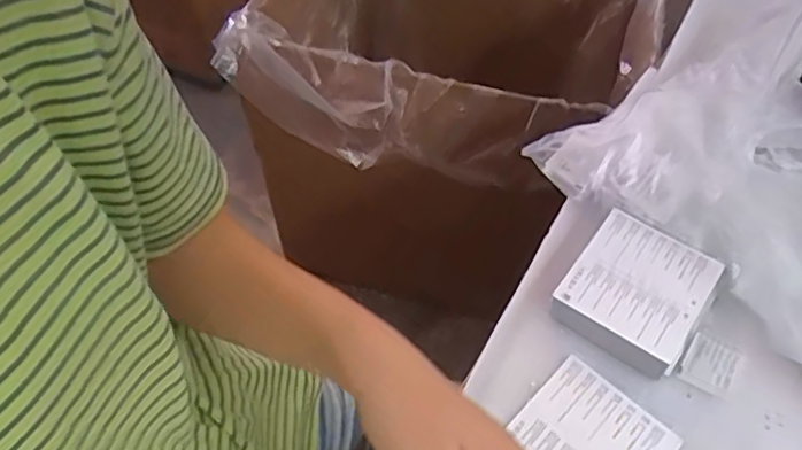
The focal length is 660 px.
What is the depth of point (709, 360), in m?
0.465
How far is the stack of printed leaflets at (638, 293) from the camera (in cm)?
49.0
